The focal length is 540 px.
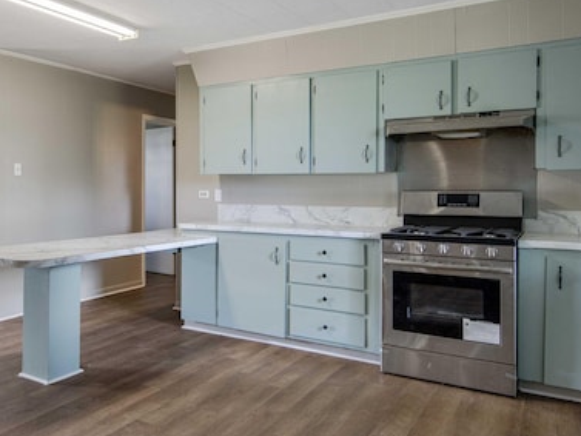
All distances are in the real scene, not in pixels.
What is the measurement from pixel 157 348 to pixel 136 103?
3.26 meters

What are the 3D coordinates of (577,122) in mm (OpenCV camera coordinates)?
(1709, -591, 3519)

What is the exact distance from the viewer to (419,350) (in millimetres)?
3597

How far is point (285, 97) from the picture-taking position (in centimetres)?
429

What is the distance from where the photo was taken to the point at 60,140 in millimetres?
5105

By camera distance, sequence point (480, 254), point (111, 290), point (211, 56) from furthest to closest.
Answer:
1. point (111, 290)
2. point (211, 56)
3. point (480, 254)

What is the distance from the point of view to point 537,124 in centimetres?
361

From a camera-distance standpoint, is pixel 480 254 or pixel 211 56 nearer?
pixel 480 254

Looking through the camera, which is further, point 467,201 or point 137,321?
point 137,321

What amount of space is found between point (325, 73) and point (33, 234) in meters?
3.12

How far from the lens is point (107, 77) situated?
5.62 meters

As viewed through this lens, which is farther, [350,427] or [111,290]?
[111,290]

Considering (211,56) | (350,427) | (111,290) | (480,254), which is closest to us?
(350,427)

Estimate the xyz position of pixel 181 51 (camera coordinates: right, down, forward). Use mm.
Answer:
(-987, -1502, 4658)

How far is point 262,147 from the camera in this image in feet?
14.5

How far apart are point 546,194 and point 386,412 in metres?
1.84

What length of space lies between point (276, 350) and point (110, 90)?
346 centimetres

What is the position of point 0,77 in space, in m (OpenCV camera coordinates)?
(-2.62, -1.27, 4.47)

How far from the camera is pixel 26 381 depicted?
126 inches

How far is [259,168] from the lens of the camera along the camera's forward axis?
443cm

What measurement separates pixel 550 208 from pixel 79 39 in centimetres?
372

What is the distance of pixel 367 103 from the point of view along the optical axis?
403 cm

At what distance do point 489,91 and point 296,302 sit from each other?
195 cm
